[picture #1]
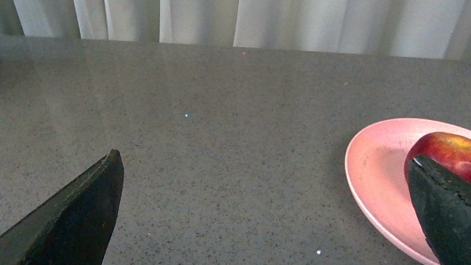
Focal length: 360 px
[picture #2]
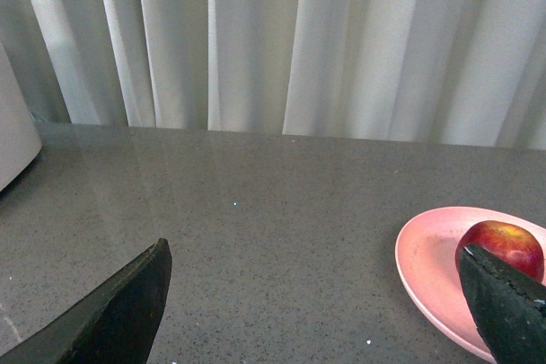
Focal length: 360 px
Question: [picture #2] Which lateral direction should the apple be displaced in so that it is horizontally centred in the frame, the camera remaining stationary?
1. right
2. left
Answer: 2.

